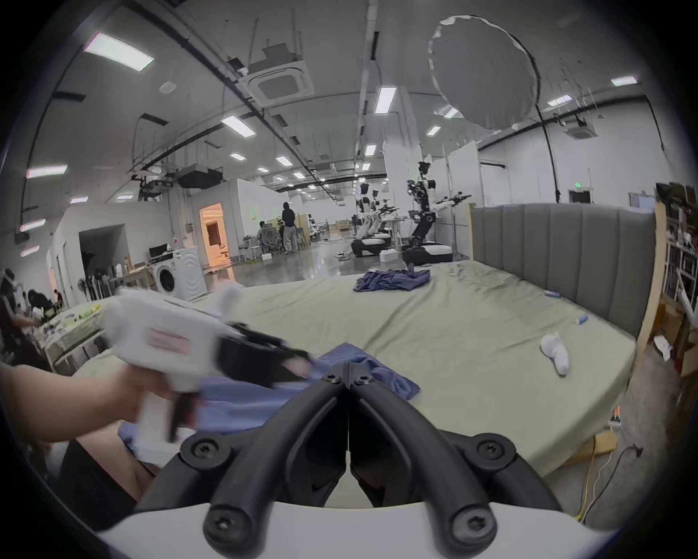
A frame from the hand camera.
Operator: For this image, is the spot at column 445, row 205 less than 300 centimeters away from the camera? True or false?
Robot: True
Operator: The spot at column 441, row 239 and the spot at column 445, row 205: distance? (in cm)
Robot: 175.5 centimeters
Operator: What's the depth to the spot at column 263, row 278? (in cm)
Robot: 387.7 centimeters
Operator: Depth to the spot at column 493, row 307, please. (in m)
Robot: 0.586 meters
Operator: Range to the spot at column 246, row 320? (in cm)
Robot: 74.1 centimeters
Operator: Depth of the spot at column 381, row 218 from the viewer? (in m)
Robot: 4.258 meters
